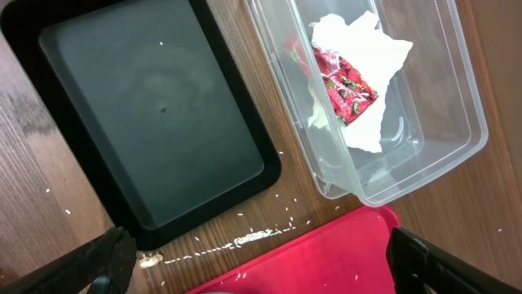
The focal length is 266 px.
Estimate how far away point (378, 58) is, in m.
0.34
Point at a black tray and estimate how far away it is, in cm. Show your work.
Location: (155, 123)
Edges: (63, 137), (226, 47)
Span in pixels = √((226 − 63)² + (137 − 47)²) = 186 px
Physical span ≈ 20.5 cm
Distance from the camera = focal length × physical span ÷ span in pixels = 266 × 20.5 ÷ 186 = 29.3 cm
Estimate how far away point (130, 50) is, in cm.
29.9
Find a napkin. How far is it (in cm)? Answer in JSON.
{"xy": [371, 49], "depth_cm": 33.7}
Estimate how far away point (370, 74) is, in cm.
34.0
